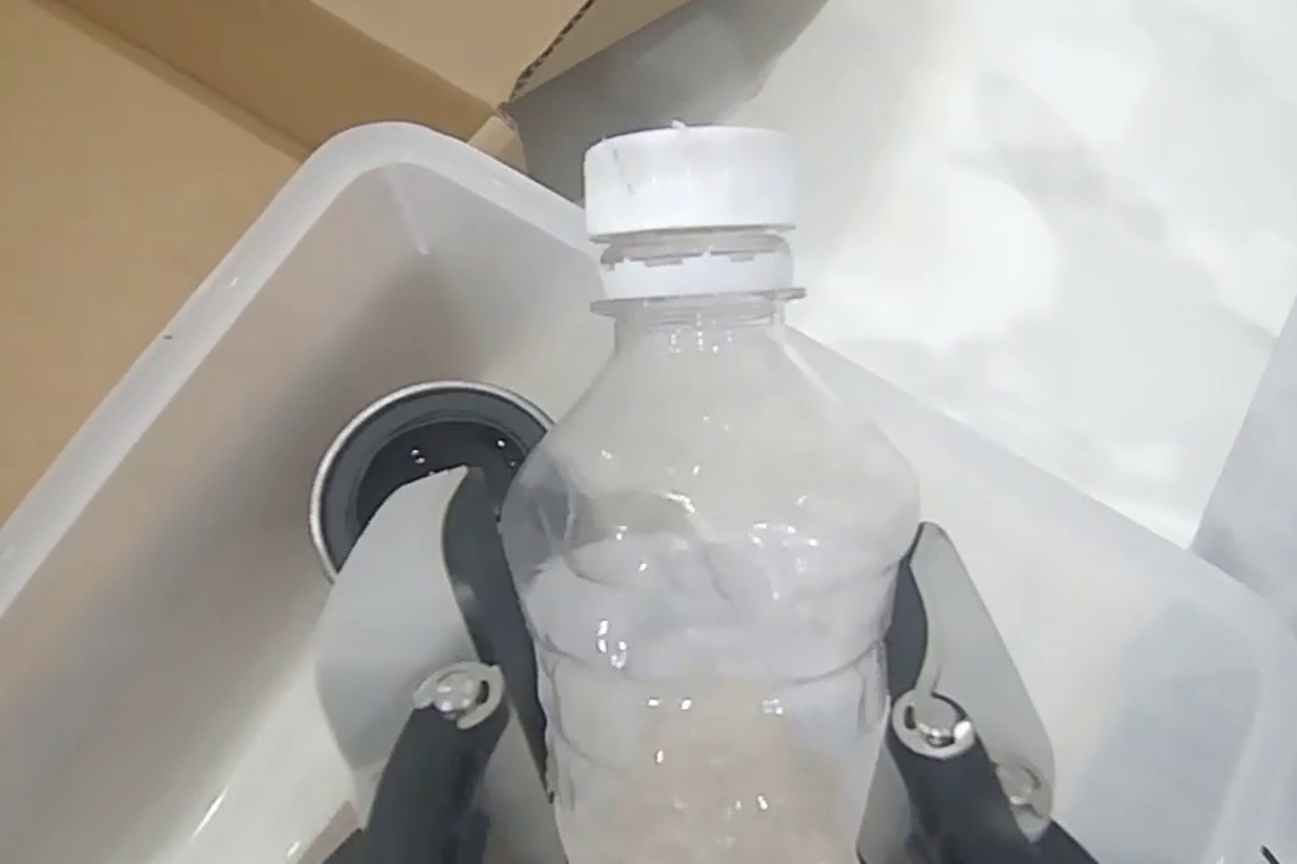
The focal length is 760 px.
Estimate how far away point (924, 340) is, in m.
0.243
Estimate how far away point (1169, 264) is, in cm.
25.8
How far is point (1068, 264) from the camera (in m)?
0.255
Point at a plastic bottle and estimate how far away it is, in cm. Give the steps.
Position in the image: (705, 533)
Edge pixels: (508, 556), (890, 594)
Size in the image = √((890 − 508)² + (594 − 556)²) = 384 px
Physical size ≈ 5.7 cm
Depth = focal length × physical size ÷ size in the image = 760 × 5.7 ÷ 384 = 11.3 cm
